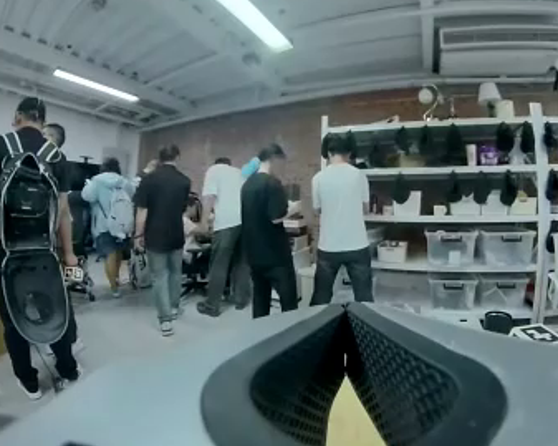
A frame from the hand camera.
- Find out if the spot at (310,214) is farther than 5 m from the camera
Reply YES or NO.
= NO.
- Checking: how far is the spot at (325,211) from my camera right now, in metres? Roughly is fine.
= 1.9
- If I'm looking through this camera, how far away is the spot at (341,287), in metres? Roughly is fine.
= 2.3
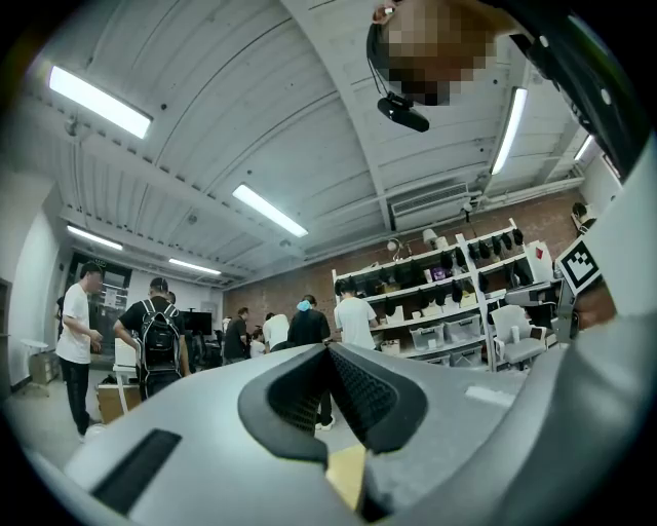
- Find out if the spot at (353,157) is farther than 2.4 m from the camera
Reply YES or NO.
= NO.
- Checking: how far is the spot at (344,249) from my camera right now, in metres? Roughly is fine.
= 3.3
- If I'm looking through this camera, how far away is the spot at (406,288), in metres? Roughly is fine.
= 2.1
